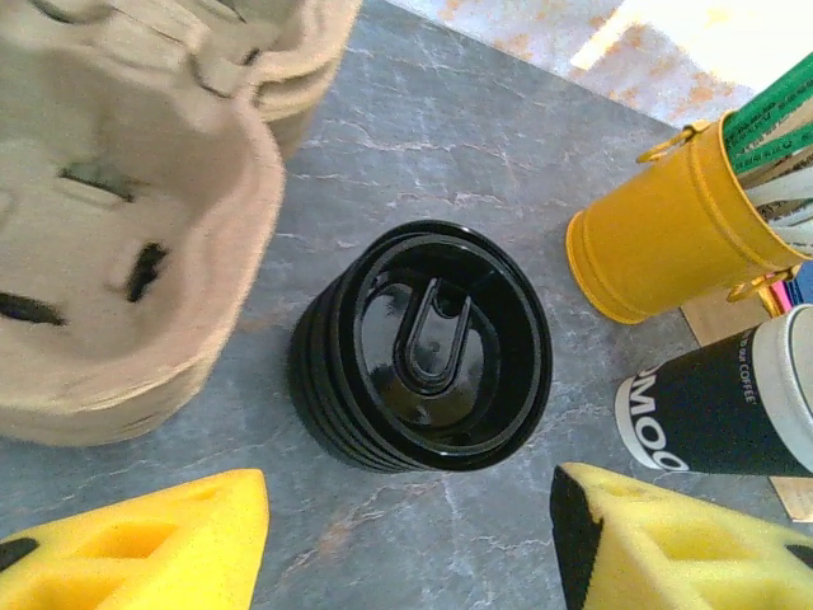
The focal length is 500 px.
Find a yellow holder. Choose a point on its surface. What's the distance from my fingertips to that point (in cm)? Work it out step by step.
Where the fingertips would meet: pixel (406, 491), depth ≈ 9.4 cm
Yellow holder: pixel (678, 234), depth ≈ 28.4 cm
Ahead = object depth - fingertip depth = 28.4 - 9.4 = 19.0 cm
Right of the fingertips ≈ 15.8 cm
Down from the fingertips ≈ -7.6 cm
Total distance = √(ahead² + right² + down²) = √(19.0² + 15.8² + (-7.6)²) = 25.9 cm
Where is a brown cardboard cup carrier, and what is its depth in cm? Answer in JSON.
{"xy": [142, 177], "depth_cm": 16.1}
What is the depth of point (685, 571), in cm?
5.7
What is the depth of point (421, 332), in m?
0.19
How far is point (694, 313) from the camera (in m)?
0.39
